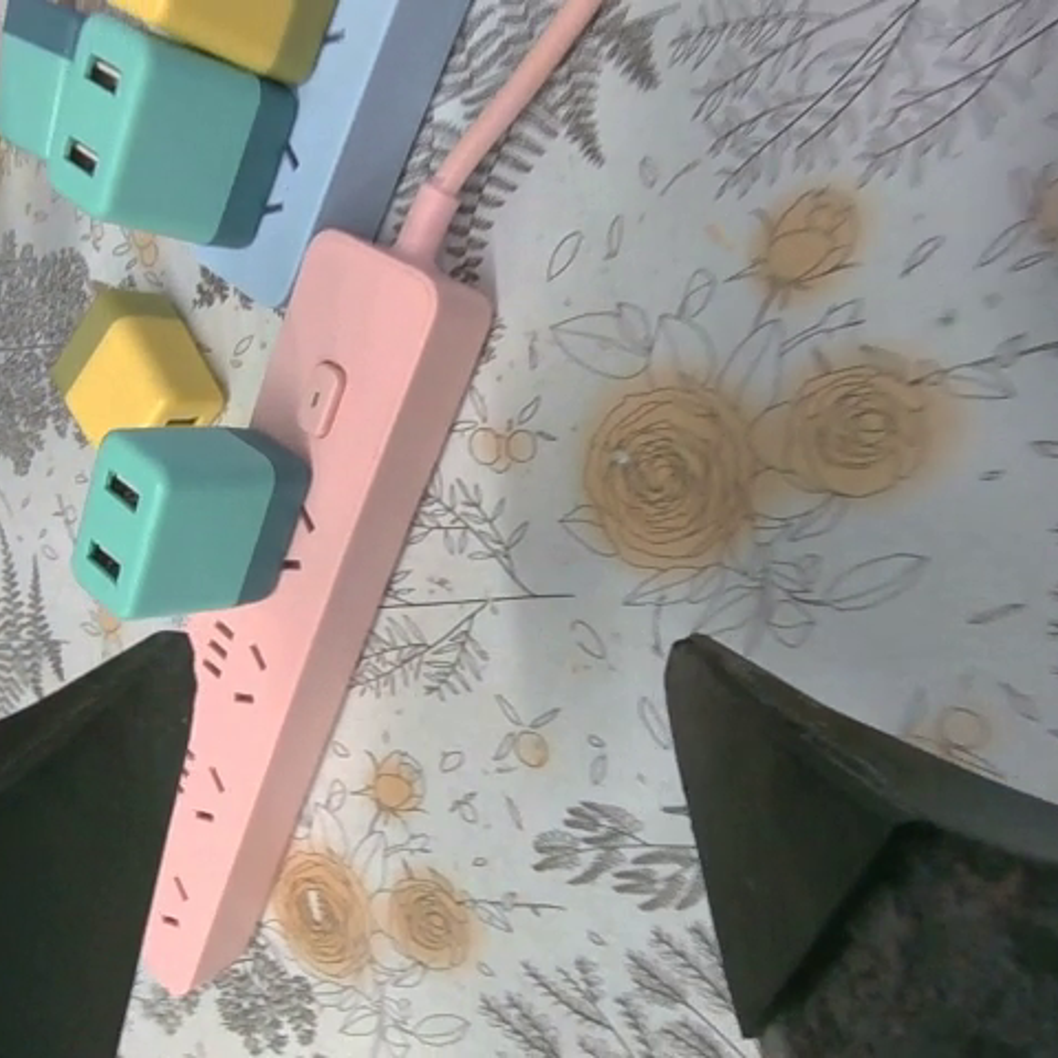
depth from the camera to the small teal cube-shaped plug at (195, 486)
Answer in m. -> About 0.208 m
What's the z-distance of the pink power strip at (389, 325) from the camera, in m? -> About 0.221 m
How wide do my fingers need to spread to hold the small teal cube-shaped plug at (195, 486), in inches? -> About 2.0 in
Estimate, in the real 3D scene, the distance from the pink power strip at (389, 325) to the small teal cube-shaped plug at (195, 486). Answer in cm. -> About 5.8 cm
